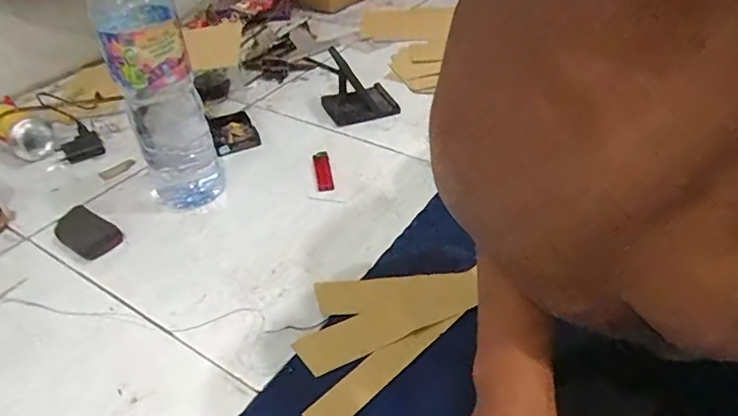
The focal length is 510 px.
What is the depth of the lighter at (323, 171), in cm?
71.0
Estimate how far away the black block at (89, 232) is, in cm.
62.8
